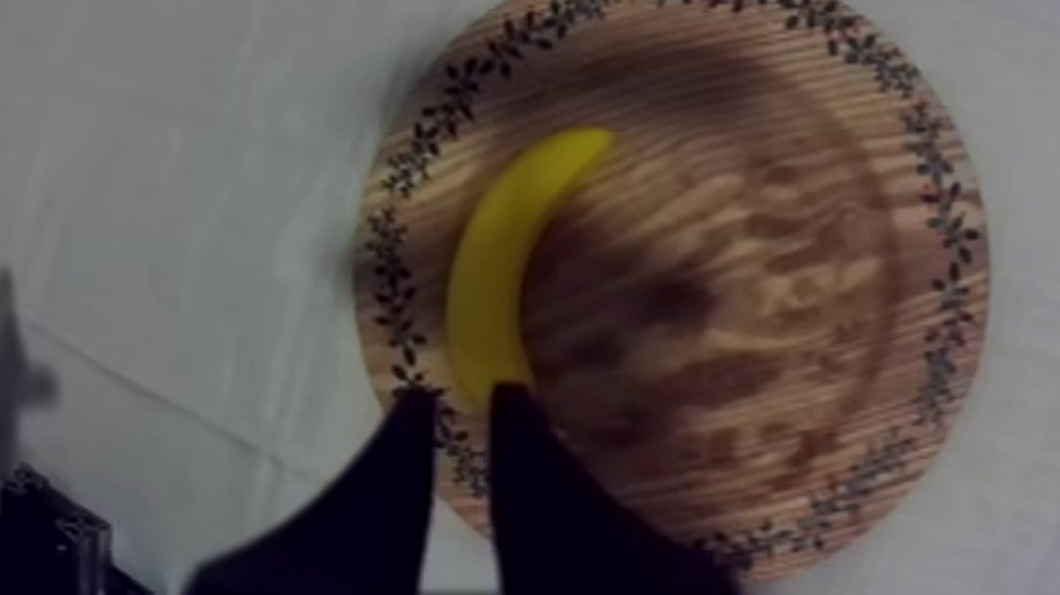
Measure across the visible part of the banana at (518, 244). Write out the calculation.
Real size ≈ 12.6 cm
Edges: (468, 398), (554, 134)
Apparent size = sqrt((554 - 468)^2 + (398 - 134)^2) = 278 px
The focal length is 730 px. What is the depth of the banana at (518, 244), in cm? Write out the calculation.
Depth = focal length * real size / apparent size = 730 * 12.6 / 278 = 33.1 cm
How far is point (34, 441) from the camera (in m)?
0.438
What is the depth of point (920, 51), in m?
0.296
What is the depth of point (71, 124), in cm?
42.0
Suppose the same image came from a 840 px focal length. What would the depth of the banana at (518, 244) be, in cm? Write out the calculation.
Depth = focal length * real size / apparent size = 840 * 12.6 / 278 = 38.1 cm
